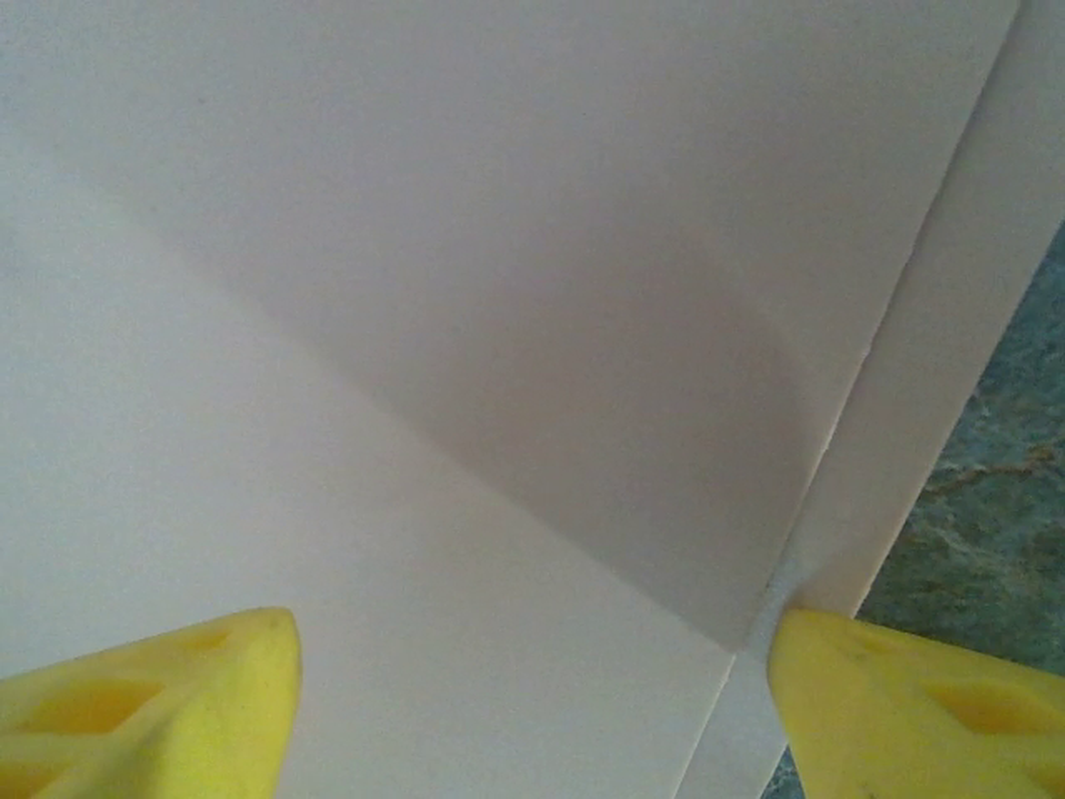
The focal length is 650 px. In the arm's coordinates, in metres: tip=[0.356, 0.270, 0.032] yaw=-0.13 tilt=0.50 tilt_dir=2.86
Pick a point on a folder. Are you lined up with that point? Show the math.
Folder: pixel (501, 250)
Going straight down, the gripper lands at: (582, 585)
Gap right in the image ~ -0.013 m
Gap up in the image ~ 0.053 m
Image right, in the arm's axes = (cos(yaw), sin(yaw)) = (cos(-0.13), sin(-0.13)) = (0.992, -0.130)
Image up, in the arm's axes = (-sin(yaw), cos(yaw)) = (0.130, 0.992)
Move = gap right * image right + gap up * image up = -0.013 * (0.992, -0.130) + 0.053 * (0.130, 0.992) = (-0.006, 0.054) m
Goal = tip + move = (0.356, 0.270) + (-0.006, 0.054) = (0.350, 0.324) m
Length of the move = sqrt((-0.006)**2 + 0.054**2) = 0.054 m
Lined up (within 0.02 m)? 0.054 >= 0.02, so no
